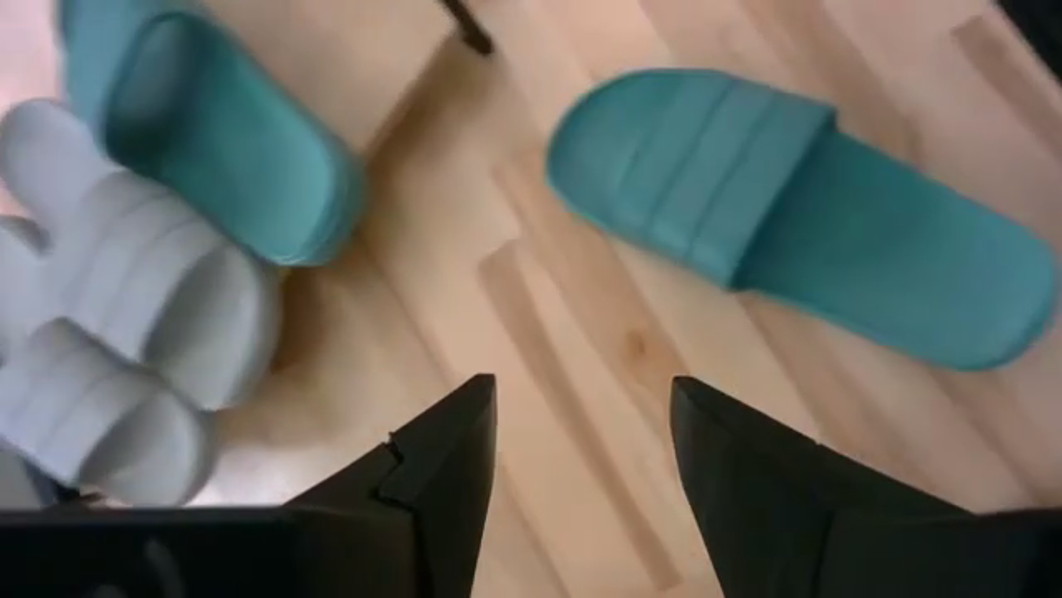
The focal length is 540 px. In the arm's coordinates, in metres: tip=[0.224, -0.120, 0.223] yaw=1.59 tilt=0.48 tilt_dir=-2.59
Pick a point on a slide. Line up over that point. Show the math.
Slide: at (797, 198)
Going straight down, the gripper lands at: (650, 355)
Offset right in the image ≈ 0.079 m
Offset up in the image ≈ 0.082 m
Image right, in the arm's axes = (cos(yaw), sin(yaw)) = (cos(1.59), sin(1.59)) = (-0.019, 1.000)
Image up, in the arm's axes = (-sin(yaw), cos(yaw)) = (-1.000, -0.019)
Move = offset right · image right + offset up · image up = 0.079 · (-0.019, 1.000) + 0.082 · (-1.000, -0.019) = (-0.084, 0.077) m
Target = tip + move = (0.224, -0.120) + (-0.084, 0.077) = (0.140, -0.043) m
Length of the move = √((-0.084)² + 0.077²) = 0.114 m
Lined up already (within 0.02 m)? 0.114 ≥ 0.02, so no
